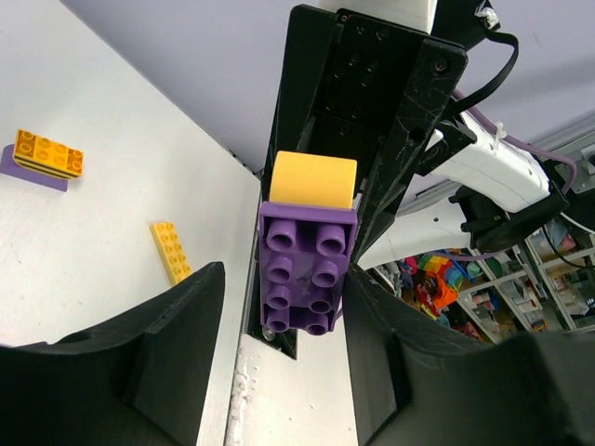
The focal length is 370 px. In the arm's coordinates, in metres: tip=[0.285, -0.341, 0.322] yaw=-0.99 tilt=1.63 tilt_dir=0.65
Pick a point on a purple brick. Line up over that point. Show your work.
Purple brick: at (304, 268)
Going straight down, the gripper lands at: (0, 416)
Gap right in the image ≈ -0.006 m (as if seen from straight overhead; perspective puts the point's pixel right of the landing spot)
Gap up in the image ≈ -0.011 m (as if seen from straight overhead; perspective puts the point's pixel above the landing spot)
Image right, in the arm's axes = (cos(yaw), sin(yaw)) = (cos(-0.99), sin(-0.99)) = (0.549, -0.836)
Image up, in the arm's axes = (-sin(yaw), cos(yaw)) = (0.836, 0.549)
Move = gap right × image right + gap up × image up = -0.006 × (0.549, -0.836) + (-0.011) × (0.836, 0.549) = (-0.012, -0.001) m
New position = tip + move = (0.285, -0.341) + (-0.012, -0.001) = (0.273, -0.342) m
Length of the move = √((-0.012)² + (-0.001)²) = 0.012 m
Lined up before moving (within 0.02 m)? 0.012 < 0.02, so yes
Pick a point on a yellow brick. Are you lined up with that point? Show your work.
Yellow brick: at (170, 251)
Going straight down, the gripper lands at: (0, 416)
Gap right in the image ≈ 0.085 m
Gap up in the image ≈ 0.221 m
Image right, in the arm's axes = (cos(yaw), sin(yaw)) = (cos(-0.99), sin(-0.99)) = (0.549, -0.836)
Image up, in the arm's axes = (-sin(yaw), cos(yaw)) = (0.836, 0.549)
Move = gap right × image right + gap up × image up = 0.085 × (0.549, -0.836) + 0.221 × (0.836, 0.549) = (0.231, 0.050) m
New position = tip + move = (0.285, -0.341) + (0.231, 0.050) = (0.516, -0.291) m
Length of the move = √(0.231² + 0.050²) = 0.236 m
Lined up (within 0.02 m)? 0.236 ≥ 0.02, so no
